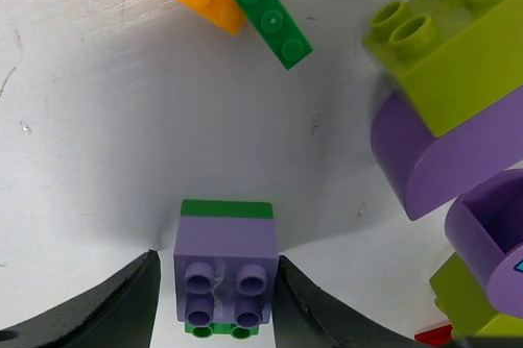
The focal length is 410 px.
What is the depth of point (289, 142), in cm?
13.0
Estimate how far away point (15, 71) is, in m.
0.116
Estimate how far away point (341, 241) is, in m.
0.154
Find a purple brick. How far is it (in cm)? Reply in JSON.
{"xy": [227, 256], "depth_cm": 12.4}
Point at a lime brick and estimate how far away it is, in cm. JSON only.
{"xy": [458, 46], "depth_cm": 8.2}
